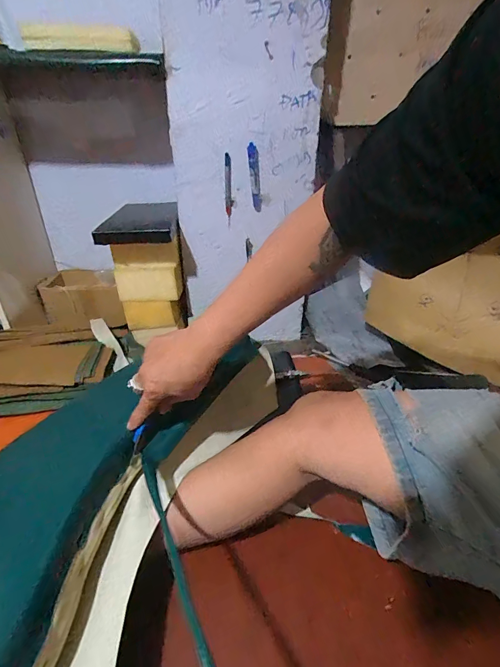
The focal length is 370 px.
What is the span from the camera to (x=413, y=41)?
31.85 inches

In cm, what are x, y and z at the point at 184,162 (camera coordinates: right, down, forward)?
(-14.4, -37.7, 80.6)

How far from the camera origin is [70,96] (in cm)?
87.7

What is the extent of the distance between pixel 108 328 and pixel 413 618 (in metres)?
0.864

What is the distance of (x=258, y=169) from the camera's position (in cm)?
81.3

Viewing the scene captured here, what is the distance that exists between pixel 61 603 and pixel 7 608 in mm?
106

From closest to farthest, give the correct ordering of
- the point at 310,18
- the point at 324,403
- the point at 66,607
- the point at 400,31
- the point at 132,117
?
the point at 66,607 → the point at 324,403 → the point at 310,18 → the point at 400,31 → the point at 132,117

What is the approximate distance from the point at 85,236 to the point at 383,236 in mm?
1058

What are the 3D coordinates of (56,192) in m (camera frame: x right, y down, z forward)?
(-0.534, -0.388, 1.009)

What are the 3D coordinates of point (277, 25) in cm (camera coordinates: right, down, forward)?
(5.2, -57.5, 68.3)

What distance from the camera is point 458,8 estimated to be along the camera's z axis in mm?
796

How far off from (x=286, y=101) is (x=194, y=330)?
580mm

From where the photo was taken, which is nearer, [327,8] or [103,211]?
[327,8]

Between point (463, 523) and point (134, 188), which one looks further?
point (134, 188)

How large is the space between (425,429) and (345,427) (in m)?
0.096

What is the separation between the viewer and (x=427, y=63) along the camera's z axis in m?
0.836

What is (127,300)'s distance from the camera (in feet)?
2.959

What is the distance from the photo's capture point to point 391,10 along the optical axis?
77.4 cm

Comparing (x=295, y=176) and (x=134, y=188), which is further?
(x=134, y=188)

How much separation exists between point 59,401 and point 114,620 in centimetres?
51.4

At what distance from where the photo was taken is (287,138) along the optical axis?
788 millimetres

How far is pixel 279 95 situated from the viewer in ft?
2.446

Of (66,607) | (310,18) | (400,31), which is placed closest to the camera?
(66,607)
